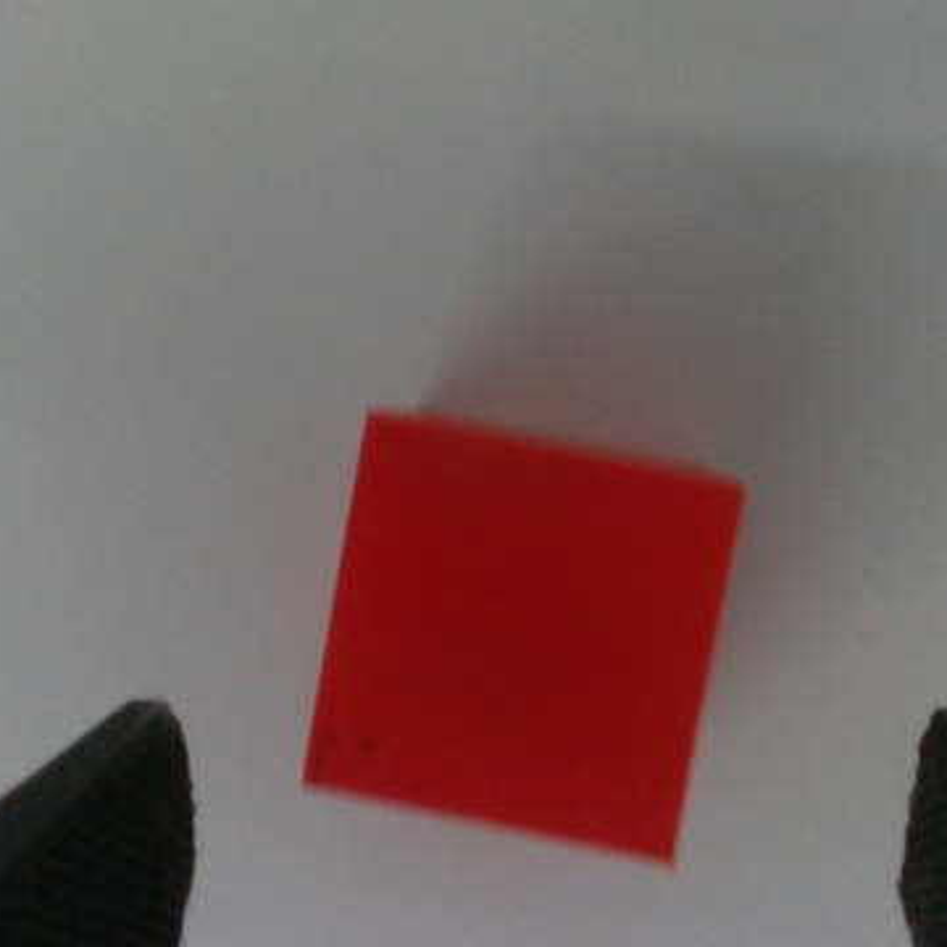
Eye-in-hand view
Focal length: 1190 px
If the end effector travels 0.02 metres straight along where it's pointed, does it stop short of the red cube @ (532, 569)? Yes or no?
Yes
